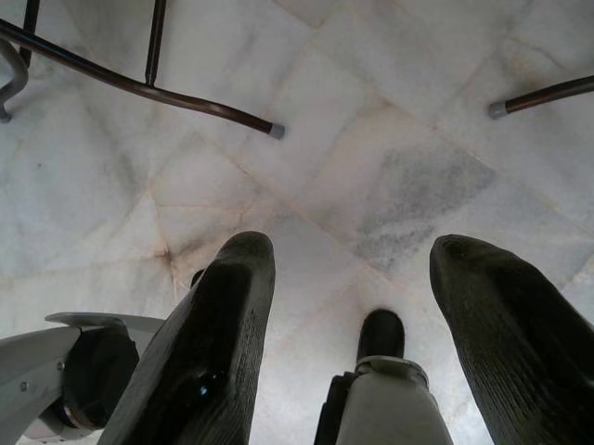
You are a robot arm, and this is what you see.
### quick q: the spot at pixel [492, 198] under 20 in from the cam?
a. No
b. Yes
a.

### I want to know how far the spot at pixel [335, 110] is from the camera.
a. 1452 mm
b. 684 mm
b.

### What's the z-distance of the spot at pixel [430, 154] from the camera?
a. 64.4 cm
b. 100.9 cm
a.

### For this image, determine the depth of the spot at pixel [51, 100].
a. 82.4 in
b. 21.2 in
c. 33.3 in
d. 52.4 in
c.

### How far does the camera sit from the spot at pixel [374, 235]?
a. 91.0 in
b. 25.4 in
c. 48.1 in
b.

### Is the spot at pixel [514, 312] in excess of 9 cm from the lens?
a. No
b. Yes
a.

